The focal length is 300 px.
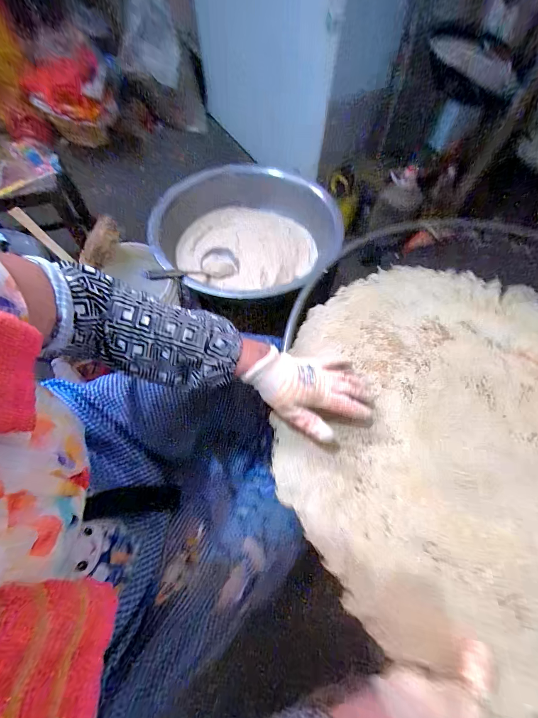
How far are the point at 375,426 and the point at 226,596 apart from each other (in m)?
0.305

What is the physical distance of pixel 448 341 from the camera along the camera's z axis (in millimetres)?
500

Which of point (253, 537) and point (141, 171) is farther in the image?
point (141, 171)

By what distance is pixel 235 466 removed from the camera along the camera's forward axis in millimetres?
480

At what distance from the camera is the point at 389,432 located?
1.417ft

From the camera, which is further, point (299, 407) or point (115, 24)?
point (115, 24)

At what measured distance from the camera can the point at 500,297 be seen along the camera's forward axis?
54.1cm

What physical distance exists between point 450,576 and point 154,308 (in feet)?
1.517

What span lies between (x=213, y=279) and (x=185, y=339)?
0.583 m

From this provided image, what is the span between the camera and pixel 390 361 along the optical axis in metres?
0.484

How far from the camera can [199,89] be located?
1.391 m

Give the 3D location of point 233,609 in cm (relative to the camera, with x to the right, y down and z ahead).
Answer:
(-4.5, 32.4, 39.0)

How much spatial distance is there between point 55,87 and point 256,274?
65.07 inches

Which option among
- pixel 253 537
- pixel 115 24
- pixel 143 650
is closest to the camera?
pixel 143 650

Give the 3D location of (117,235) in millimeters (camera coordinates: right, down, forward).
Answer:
(-400, -326, 795)

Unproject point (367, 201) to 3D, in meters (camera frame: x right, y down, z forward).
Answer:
(0.400, -0.640, 1.228)

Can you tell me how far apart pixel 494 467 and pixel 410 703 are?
0.922 feet

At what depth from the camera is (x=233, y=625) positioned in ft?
1.238

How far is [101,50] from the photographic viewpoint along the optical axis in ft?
4.638

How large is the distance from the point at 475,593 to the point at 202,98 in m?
1.965

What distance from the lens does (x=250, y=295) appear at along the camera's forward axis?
28.67 inches

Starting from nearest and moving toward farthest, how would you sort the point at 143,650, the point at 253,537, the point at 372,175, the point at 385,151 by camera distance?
the point at 143,650 → the point at 253,537 → the point at 385,151 → the point at 372,175

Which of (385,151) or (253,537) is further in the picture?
(385,151)
